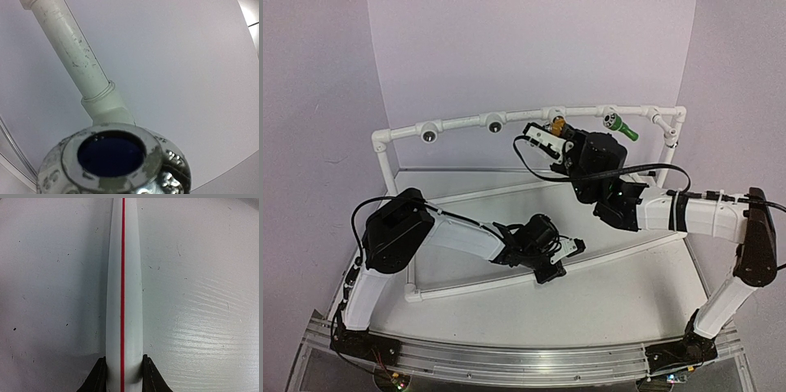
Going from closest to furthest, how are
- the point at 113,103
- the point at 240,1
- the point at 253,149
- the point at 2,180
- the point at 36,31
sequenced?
the point at 113,103
the point at 2,180
the point at 36,31
the point at 240,1
the point at 253,149

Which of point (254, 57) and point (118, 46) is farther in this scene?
point (254, 57)

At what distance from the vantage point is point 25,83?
1.533 feet

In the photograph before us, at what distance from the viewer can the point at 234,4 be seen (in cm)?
47.6

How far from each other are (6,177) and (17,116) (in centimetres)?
20.8

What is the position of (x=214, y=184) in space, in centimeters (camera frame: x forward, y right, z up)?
(58.5, 35.4, -34.9)

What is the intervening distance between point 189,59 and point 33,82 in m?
0.48

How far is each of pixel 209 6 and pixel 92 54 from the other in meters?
0.52

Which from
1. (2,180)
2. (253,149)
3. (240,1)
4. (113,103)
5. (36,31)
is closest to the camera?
(113,103)

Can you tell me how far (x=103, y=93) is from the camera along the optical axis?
140mm

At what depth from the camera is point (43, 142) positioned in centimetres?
51.1

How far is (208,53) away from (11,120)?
682 millimetres

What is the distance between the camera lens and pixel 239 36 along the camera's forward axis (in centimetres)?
50.0

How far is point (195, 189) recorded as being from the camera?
2.003 feet

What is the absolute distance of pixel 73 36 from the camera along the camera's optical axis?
11.7cm

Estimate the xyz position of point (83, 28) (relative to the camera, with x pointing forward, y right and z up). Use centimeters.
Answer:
(45.5, -12.8, 19.7)

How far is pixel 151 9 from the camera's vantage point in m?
0.46

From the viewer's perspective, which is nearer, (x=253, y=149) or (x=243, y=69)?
(x=243, y=69)

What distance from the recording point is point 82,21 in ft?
1.48

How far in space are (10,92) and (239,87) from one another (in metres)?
0.78

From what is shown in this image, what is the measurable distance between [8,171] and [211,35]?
747mm

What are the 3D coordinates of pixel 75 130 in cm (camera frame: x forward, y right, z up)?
(51.3, -16.9, -10.4)

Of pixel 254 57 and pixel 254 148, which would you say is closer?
pixel 254 57
